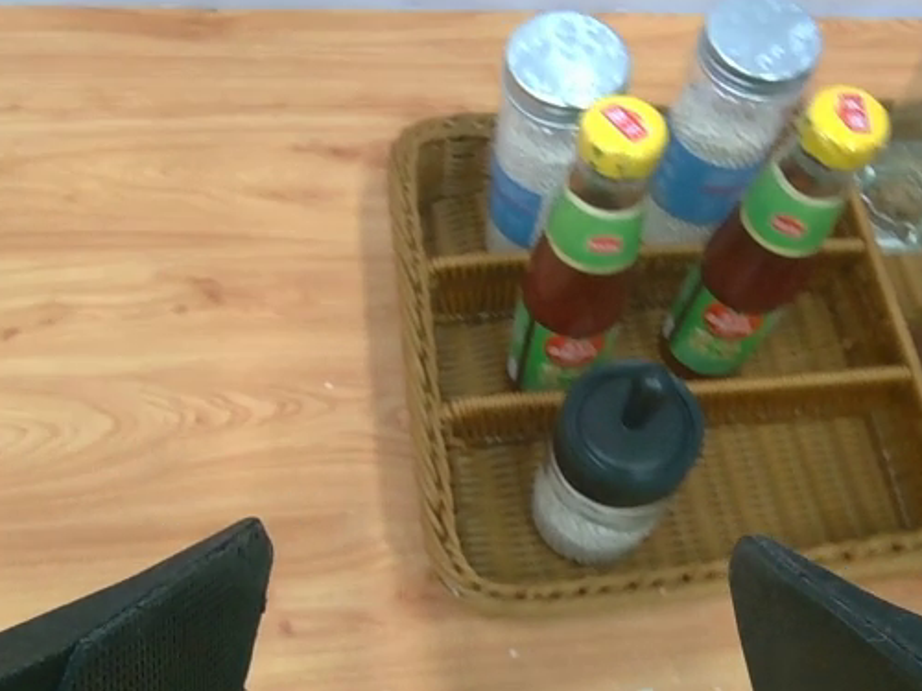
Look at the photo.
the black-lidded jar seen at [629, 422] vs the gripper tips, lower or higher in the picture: higher
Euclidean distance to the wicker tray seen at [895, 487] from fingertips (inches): 14.8
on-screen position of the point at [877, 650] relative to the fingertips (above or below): below
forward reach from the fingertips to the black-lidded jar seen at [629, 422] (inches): 5.3
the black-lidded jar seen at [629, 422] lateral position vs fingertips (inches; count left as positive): -1.9
